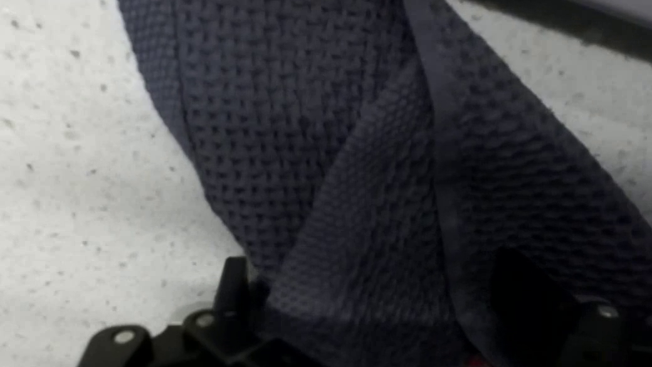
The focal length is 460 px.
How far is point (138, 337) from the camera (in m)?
0.106
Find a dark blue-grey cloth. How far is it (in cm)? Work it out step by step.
Position in the image: (388, 162)
Opposite edges: (229, 228), (529, 91)
Span in pixels = √((529 − 229)² + (228 − 91)²) = 330 px
Real span ≈ 9.5 cm
Depth = focal length × real span ÷ span in pixels = 460 × 9.5 ÷ 330 = 13.2 cm
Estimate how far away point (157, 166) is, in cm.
15.0
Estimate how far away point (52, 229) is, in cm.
16.2
